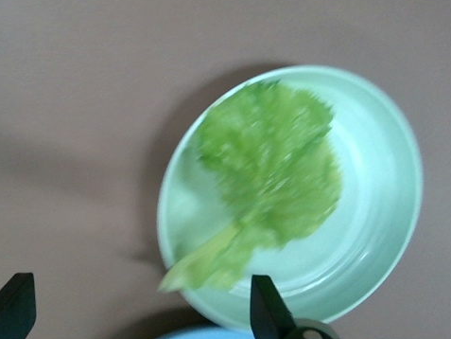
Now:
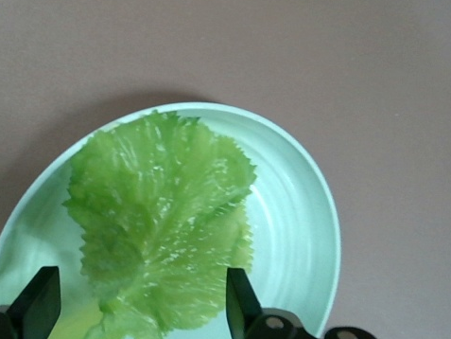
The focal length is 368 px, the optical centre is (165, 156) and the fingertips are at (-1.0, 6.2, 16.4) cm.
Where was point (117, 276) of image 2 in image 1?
[243, 202]
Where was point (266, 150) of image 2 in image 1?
[338, 91]
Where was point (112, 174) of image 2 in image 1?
[224, 135]
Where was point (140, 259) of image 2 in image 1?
[255, 191]
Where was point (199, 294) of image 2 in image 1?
[303, 211]
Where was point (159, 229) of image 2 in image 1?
[264, 168]
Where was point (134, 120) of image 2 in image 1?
[233, 94]
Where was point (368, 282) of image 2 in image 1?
out of view
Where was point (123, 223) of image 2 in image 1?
[239, 167]
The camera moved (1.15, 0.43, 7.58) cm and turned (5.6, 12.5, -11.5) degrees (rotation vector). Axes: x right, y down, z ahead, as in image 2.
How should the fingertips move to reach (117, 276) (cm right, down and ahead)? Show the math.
Same point in image 1: (243, 202)
Lens distortion: small
With the camera's turn undone = (243, 202) rotated by (-5.6, -12.5, 11.5) degrees = (148, 244)
Shift in y = 244 − 276 = -32 px
Pixels from centre = 244 − 156 = 88 px
Depth = (focal length × move down − pixels from centre × move ahead) ÷ shift = (368 × 0.43 − 88 × 7.58) ÷ (-32) = (158.24 − 667.04) ÷ (-32) = -508.8 ÷ (-32) = 15.9 cm
Right of the camera = (x − centre x) × depth ÷ focal length = (117 − 165) × 15.9 ÷ 368 = -2.1 cm
Down from the camera = (y − centre y) × depth ÷ focal length = (276 − 156) × 15.9 ÷ 368 = 5.2 cm
Offset = (right, down, depth) − fingertips = (-2.1, 5.2, 15.9) − (-1.0, 6.2, 16.4) = (-1.1, -1.0, -0.5) cm
Between the fingers? maybe
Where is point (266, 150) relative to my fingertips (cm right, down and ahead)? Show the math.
Same point in image 1: (338, 91)
Lens distortion: small, but the parallax is too slight for a reliable depth
Depth ≈ 20.4 cm
Right of the camera = (x − centre x) × depth ÷ focal length = (266 − 165) × 20.4 ÷ 368 = 5.6 cm
Down from the camera = (y − centre y) × depth ÷ focal length = (150 − 156) × 20.4 ÷ 368 = -0.3 cm
Offset = (right, down, depth) − fingertips = (5.6, -0.3, 20.4) − (-1.0, 6.2, 16.4) = (6.6, -6.5, 4.0) cm
Between the fingers? no
